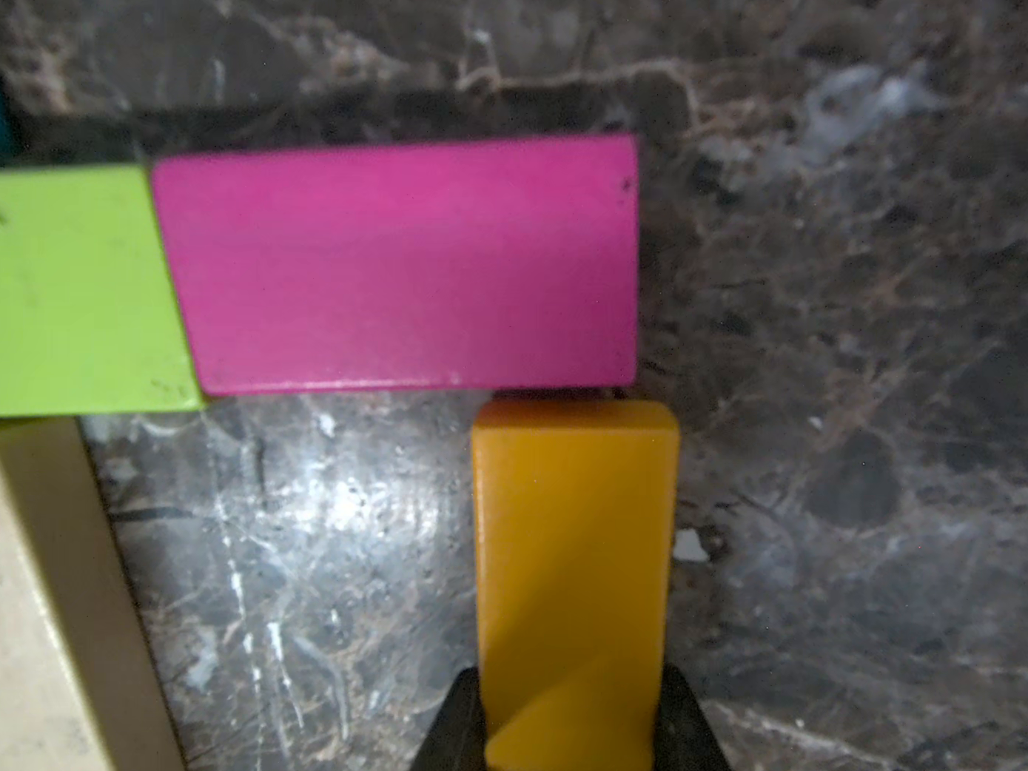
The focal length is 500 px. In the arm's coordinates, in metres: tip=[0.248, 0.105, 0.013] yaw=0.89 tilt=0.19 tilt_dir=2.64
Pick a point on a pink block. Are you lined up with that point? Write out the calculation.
Pink block: at (394, 265)
Going straight down, the gripper lands at: (563, 691)
Error right in the image: about -0.022 m
Error up in the image: about 0.073 m
Image right, in the arm's axes = (cos(yaw), sin(yaw)) = (cos(0.89), sin(0.89)) = (0.629, 0.777)
Image up, in the arm's axes = (-sin(yaw), cos(yaw)) = (-0.777, 0.629)
Move = error right * image right + error up * image up = -0.022 * (0.629, 0.777) + 0.073 * (-0.777, 0.629) = (-0.071, 0.029) m
Target = tip + move = (0.248, 0.105) + (-0.071, 0.029) = (0.177, 0.134) m
Distance to move = sqrt((-0.071)^2 + 0.029^2) = 0.077 m
Lined up (within 0.02 m)? 0.077 >= 0.02, so no
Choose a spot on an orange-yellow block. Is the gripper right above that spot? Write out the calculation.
Orange-yellow block: at (571, 533)
Going straight down, the gripper lands at: (563, 691)
Error right in the image: about 0.001 m
Error up in the image: about 0.038 m
Image right, in the arm's axes = (cos(yaw), sin(yaw)) = (cos(0.89), sin(0.89)) = (0.629, 0.777)
Image up, in the arm's axes = (-sin(yaw), cos(yaw)) = (-0.777, 0.629)
Move = error right * image right + error up * image up = 0.001 * (0.629, 0.777) + 0.038 * (-0.777, 0.629) = (-0.029, 0.025) m
Target = tip + move = (0.248, 0.105) + (-0.029, 0.025) = (0.219, 0.130) m
Distance to move = sqrt((-0.029)^2 + 0.025^2) = 0.038 m
Lined up (within 0.02 m)? 0.038 >= 0.02, so no
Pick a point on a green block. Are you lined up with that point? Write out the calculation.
Green block: at (11, 289)
Going straight down, the gripper lands at: (563, 691)
Error right in the image: about -0.074 m
Error up in the image: about 0.070 m
Image right, in the arm's axes = (cos(yaw), sin(yaw)) = (cos(0.89), sin(0.89)) = (0.629, 0.777)
Image up, in the arm's axes = (-sin(yaw), cos(yaw)) = (-0.777, 0.629)
Move = error right * image right + error up * image up = -0.074 * (0.629, 0.777) + 0.070 * (-0.777, 0.629) = (-0.101, -0.013) m
Target = tip + move = (0.248, 0.105) + (-0.101, -0.013) = (0.147, 0.092) m
Distance to move = sqrt((-0.101)^2 + (-0.013)^2) = 0.102 m
Lined up (within 0.02 m)? 0.102 >= 0.02, so no
